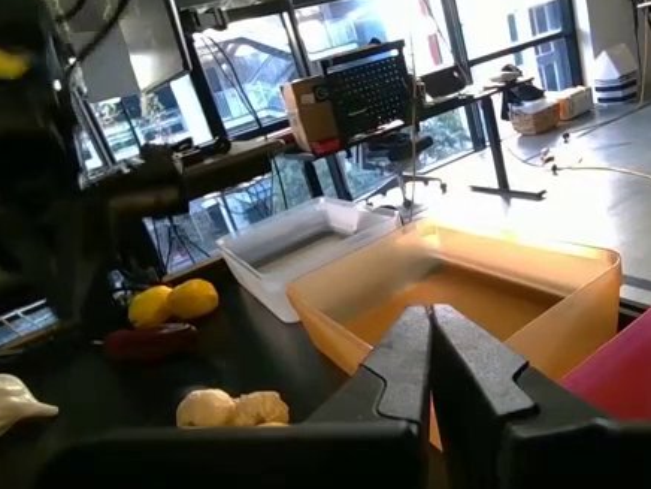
Distance of the spot at 6,69 from the lens in cm? Digits only.
31.9

Going by depth from the camera, is the spot at 256,199 the nearer one relative to the spot at 587,135?
Yes

Does the spot at 535,247 appear deeper in the image than the spot at 420,394?
Yes

Does the spot at 565,410 fall at a range of less than 3.1 centimetres from the camera?
No

How far from the camera would you say the spot at 245,106 is in cm? Digits only.
387.2

How far is the spot at 245,106 to the spot at 535,247 in cm? Digits only.
371.4

